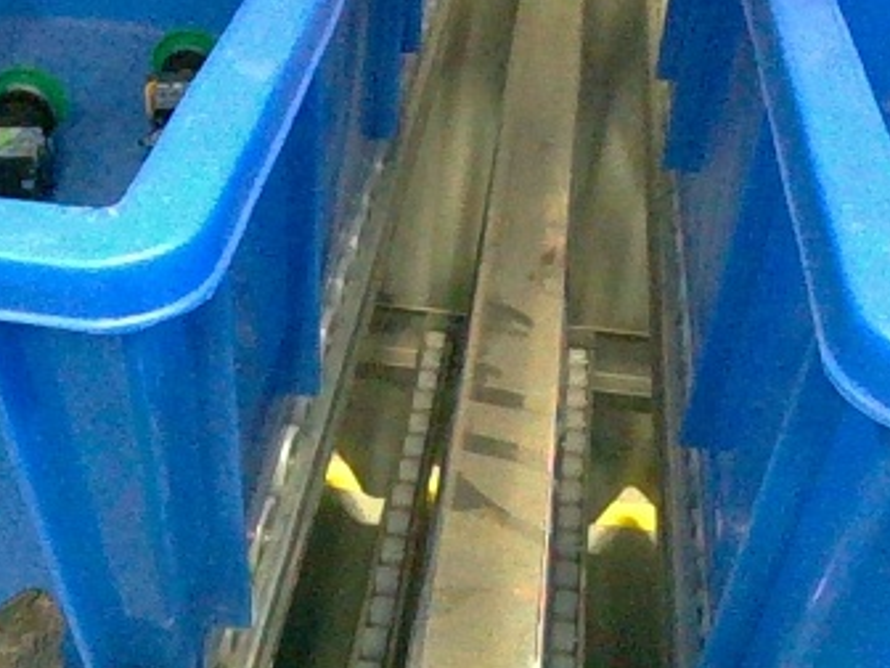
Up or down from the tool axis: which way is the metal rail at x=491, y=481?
The gripper should go down.
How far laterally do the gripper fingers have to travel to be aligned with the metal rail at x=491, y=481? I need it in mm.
I'd say 22 mm to the right.
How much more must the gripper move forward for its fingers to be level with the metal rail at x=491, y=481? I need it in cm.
That'd be 20.9 cm.
